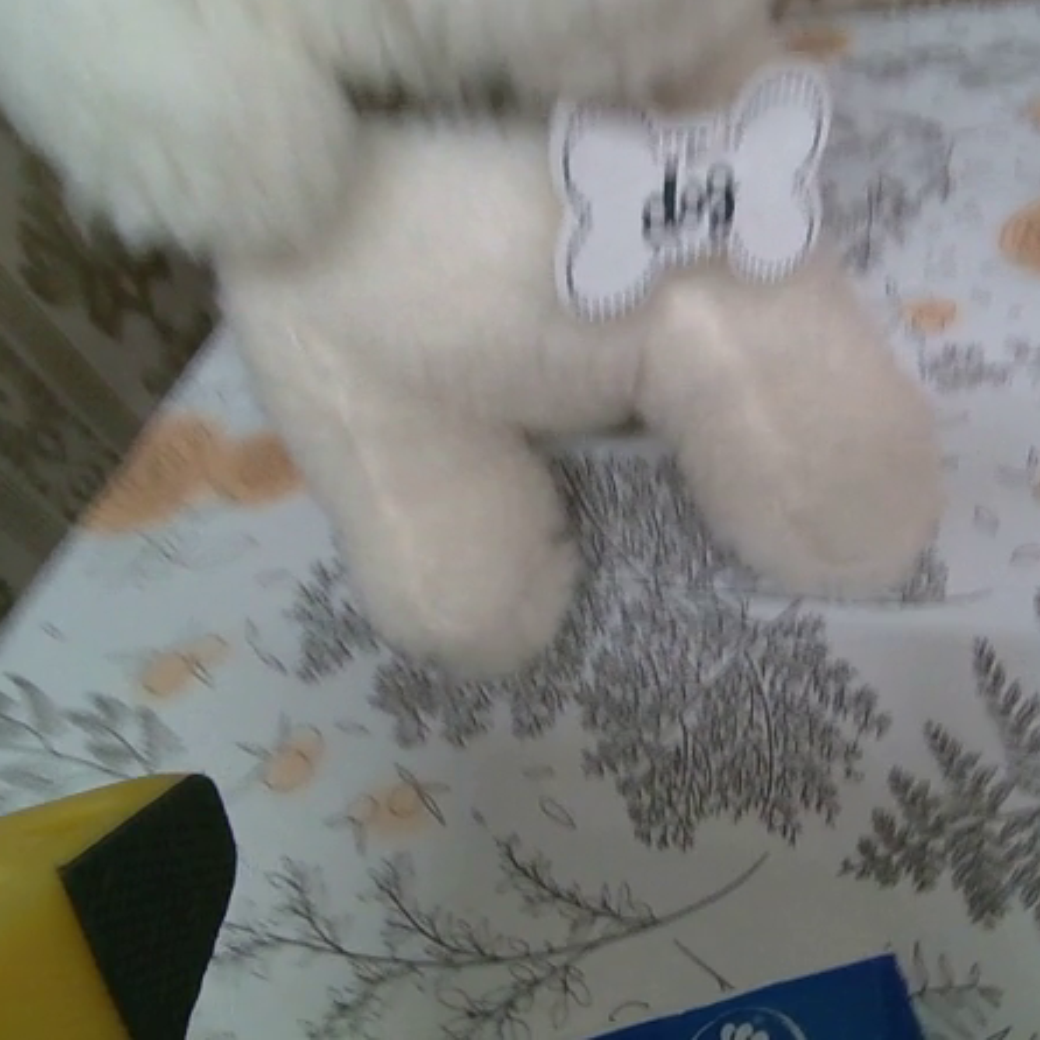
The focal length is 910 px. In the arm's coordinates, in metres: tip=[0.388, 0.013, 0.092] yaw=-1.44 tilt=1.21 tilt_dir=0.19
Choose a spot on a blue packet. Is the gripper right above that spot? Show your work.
Blue packet: at (805, 1006)
Spot straight below the gripper: (744, 1005)
Offset right in the image ≈ 0.011 m
Offset up in the image ≈ -0.007 m
Image right, in the arm's axes = (cos(yaw), sin(yaw)) = (cos(-1.44), sin(-1.44)) = (0.130, -0.991)
Image up, in the arm's axes = (-sin(yaw), cos(yaw)) = (0.991, 0.130)
Move = offset right × image right + offset up × image up = 0.011 × (0.130, -0.991) + (-0.007) × (0.991, 0.130) = (-0.006, -0.012) m
New position = tip + move = (0.388, 0.013) + (-0.006, -0.012) = (0.382, 0.001) m
Distance to move = √((-0.006)² + (-0.012)²) = 0.013 m
Lined up (within 0.02 m)? 0.013 < 0.02, so yes
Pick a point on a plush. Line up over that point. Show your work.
Plush: at (595, 341)
Spot straight below the gripper: (744, 1005)
Offset right in the image ≈ -0.012 m
Offset up in the image ≈ 0.092 m
Image right, in the arm's axes = (cos(yaw), sin(yaw)) = (cos(-1.44), sin(-1.44)) = (0.130, -0.991)
Image up, in the arm's axes = (-sin(yaw), cos(yaw)) = (0.991, 0.130)
Move = offset right × image right + offset up × image up = -0.012 × (0.130, -0.991) + 0.092 × (0.991, 0.130) = (0.090, 0.024) m
New position = tip + move = (0.388, 0.013) + (0.090, 0.024) = (0.478, 0.037) m
Distance to move = √(0.090² + 0.024²) = 0.093 m
Lined up to begin with (within 0.02 m)? 0.093 ≥ 0.02, so no
